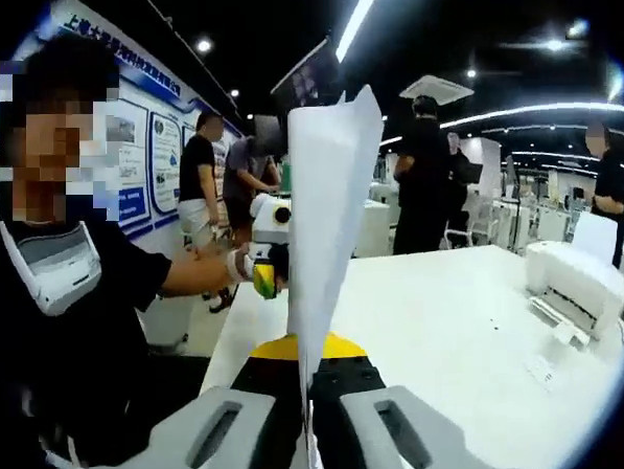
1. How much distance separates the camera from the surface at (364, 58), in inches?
From the lens, the surface at (364, 58) is about 88.7 inches away.
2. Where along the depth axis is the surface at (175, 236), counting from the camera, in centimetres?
Along the camera's viewing axis, the surface at (175, 236) is 215.5 centimetres out.
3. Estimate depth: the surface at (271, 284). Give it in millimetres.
The surface at (271, 284) lies at roughly 228 millimetres from the camera.
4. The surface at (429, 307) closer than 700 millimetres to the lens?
yes
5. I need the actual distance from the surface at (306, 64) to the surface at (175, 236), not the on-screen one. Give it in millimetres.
Measured point to point, the surface at (306, 64) and the surface at (175, 236) are 2222 millimetres apart.
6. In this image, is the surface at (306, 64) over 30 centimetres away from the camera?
yes
